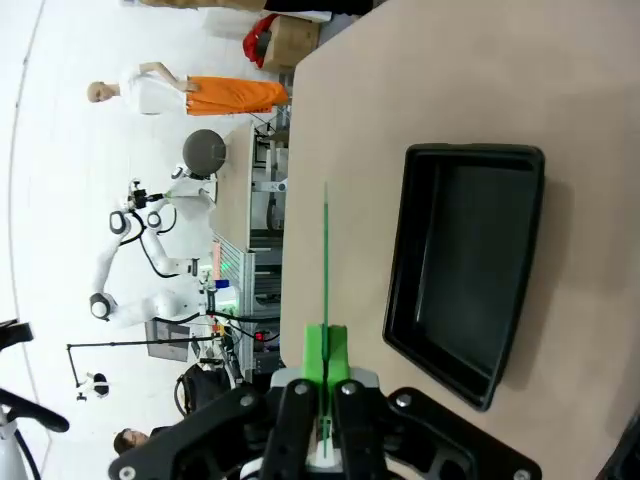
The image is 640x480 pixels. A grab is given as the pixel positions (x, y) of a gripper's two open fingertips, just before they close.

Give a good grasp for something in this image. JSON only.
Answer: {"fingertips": [[444, 133], [450, 178]]}

